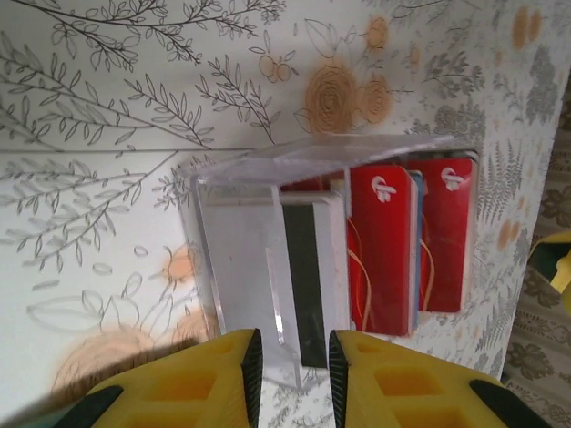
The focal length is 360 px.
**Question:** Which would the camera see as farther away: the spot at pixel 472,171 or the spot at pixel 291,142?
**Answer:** It would be the spot at pixel 291,142.

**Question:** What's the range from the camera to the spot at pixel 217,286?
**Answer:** About 6.6 inches from the camera.

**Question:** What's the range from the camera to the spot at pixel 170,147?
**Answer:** Close to 5.8 inches.

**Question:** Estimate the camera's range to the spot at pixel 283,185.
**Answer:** Roughly 5.8 inches from the viewpoint.

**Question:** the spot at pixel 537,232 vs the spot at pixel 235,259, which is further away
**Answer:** I'd go with the spot at pixel 537,232.

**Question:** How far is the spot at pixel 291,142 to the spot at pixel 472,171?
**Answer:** Looks like 3.4 inches.

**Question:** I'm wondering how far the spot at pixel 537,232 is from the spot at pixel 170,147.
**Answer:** Roughly 25.5 inches.

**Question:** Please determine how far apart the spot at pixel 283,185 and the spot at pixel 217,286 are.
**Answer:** My estimate is 2.4 inches.

